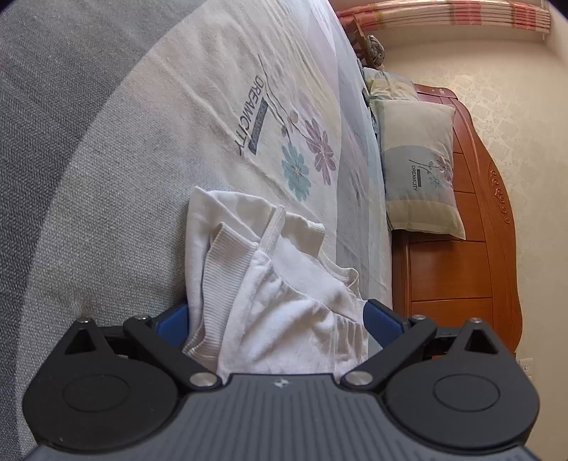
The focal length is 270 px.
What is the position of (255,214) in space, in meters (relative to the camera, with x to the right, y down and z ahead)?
(-0.018, -0.017, 0.188)

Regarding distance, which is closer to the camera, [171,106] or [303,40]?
[171,106]

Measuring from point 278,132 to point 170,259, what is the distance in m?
0.191

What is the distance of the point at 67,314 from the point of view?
78 millimetres

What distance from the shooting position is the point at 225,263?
0.498ft

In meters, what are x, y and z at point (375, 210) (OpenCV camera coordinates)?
(0.281, -0.085, 0.750)

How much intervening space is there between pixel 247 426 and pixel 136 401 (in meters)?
0.028

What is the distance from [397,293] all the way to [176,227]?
3.401 ft

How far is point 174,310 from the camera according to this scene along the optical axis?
11.6 cm

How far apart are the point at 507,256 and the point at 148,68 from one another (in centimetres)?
138.6

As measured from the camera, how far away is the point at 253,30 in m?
0.224

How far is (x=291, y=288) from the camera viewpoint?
0.214 metres

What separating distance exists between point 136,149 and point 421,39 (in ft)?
9.061

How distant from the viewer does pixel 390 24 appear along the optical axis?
1550mm

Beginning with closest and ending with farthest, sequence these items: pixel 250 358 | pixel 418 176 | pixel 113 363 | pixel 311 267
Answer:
pixel 113 363
pixel 250 358
pixel 311 267
pixel 418 176

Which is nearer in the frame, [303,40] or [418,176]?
[303,40]

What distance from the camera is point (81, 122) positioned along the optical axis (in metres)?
0.085

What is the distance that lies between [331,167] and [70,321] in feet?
1.313

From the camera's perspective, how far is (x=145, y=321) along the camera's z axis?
0.295ft

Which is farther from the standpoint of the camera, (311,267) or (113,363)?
(311,267)

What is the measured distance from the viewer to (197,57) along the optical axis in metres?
0.153

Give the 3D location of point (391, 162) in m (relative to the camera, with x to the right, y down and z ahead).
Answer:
(0.456, -0.316, 0.996)

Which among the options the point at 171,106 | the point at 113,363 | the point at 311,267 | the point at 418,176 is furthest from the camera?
the point at 418,176
